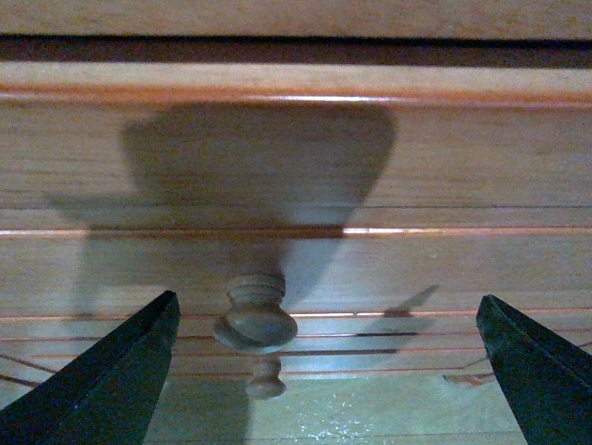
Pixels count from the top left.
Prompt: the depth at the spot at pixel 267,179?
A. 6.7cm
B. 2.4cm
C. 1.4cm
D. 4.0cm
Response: A

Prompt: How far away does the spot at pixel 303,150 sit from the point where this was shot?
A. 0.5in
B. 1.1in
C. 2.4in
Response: C

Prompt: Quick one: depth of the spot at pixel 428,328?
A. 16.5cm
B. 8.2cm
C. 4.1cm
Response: A

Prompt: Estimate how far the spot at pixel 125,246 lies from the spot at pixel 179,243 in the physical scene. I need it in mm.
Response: 13mm

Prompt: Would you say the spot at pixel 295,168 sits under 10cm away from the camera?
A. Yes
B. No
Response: A

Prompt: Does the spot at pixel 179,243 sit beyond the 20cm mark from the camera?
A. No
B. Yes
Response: A

